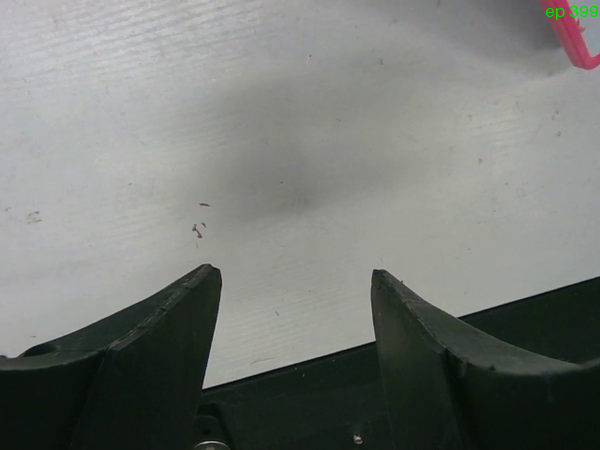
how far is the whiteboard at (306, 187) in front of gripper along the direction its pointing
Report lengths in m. Roughly 0.080 meters
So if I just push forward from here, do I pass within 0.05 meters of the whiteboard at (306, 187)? Yes
